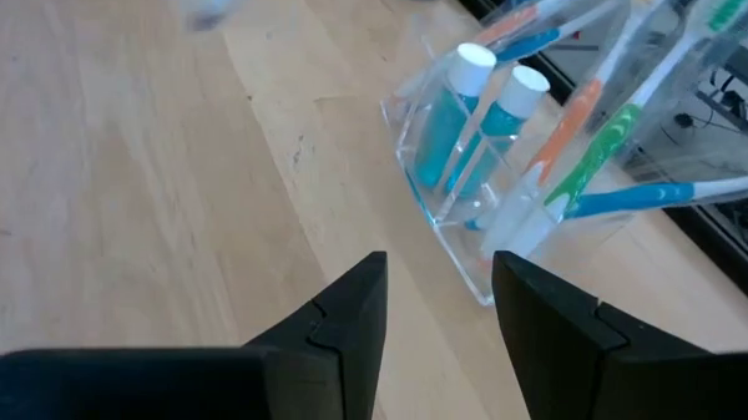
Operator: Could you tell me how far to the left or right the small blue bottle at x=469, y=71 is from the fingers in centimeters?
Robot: Right by 2.6 cm
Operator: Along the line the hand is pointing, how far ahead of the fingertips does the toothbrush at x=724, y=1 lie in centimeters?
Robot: 6.9 cm
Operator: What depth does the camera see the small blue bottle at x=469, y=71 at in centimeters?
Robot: 21.3 cm
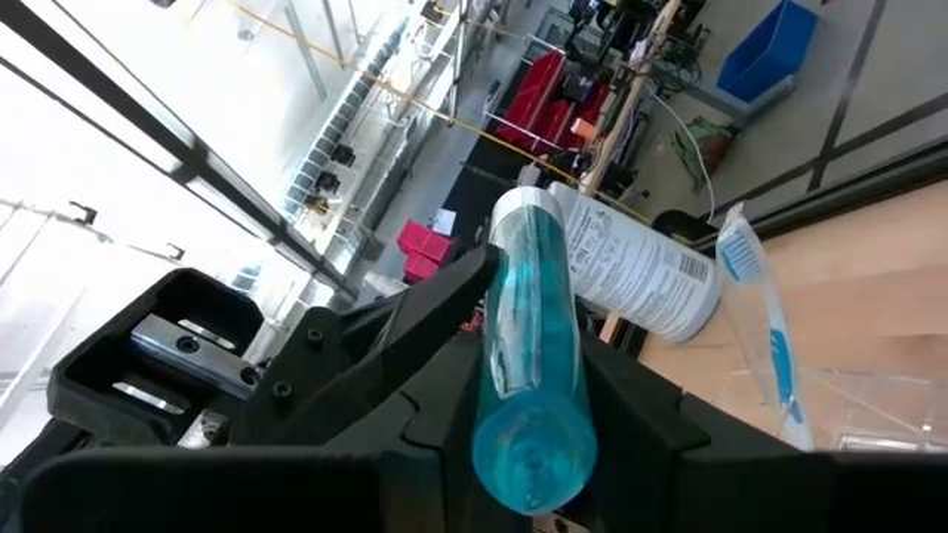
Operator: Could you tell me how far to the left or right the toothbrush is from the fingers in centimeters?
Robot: Right by 10.5 cm
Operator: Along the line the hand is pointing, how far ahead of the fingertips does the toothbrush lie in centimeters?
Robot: 10.4 cm
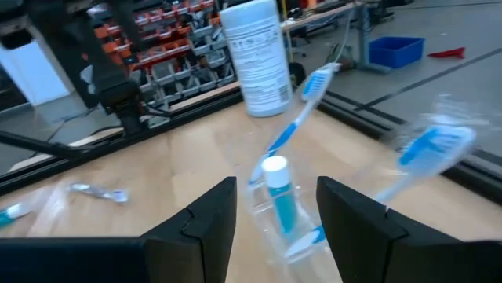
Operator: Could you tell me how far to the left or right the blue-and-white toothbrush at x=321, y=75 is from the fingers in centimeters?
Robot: Right by 4.7 cm
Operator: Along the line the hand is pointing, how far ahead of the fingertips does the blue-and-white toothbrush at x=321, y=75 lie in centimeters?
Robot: 12.0 cm
